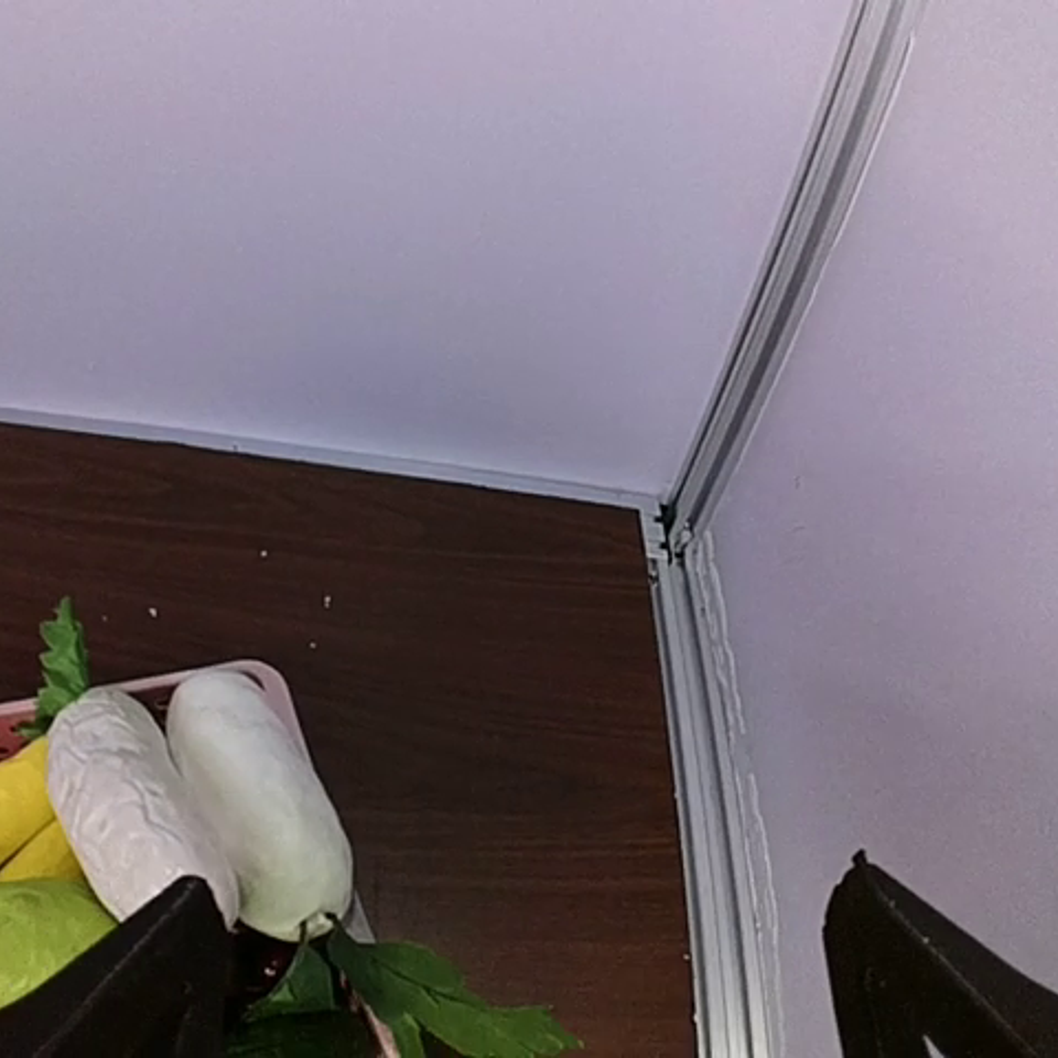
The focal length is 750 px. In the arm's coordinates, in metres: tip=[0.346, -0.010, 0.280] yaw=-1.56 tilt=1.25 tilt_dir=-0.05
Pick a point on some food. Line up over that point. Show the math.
Food: at (250, 776)
Going straight down, the gripper lands: below the image
Offset right in the image ≈ -0.072 m
Offset up in the image ≈ 0.088 m
Image right, in the arm's axes = (cos(yaw), sin(yaw)) = (cos(-1.56), sin(-1.56)) = (0.011, -1.000)
Image up, in the arm's axes = (-sin(yaw), cos(yaw)) = (1.000, 0.011)
Move = offset right · image right + offset up · image up = -0.072 · (0.011, -1.000) + 0.088 · (1.000, 0.011) = (0.087, 0.073) m
New position = tip + move = (0.346, -0.010) + (0.087, 0.073) = (0.433, 0.063) m
Length of the move = √(0.087² + 0.073²) = 0.114 m
Already lined up (within 0.02 m)? 0.114 ≥ 0.02, so no
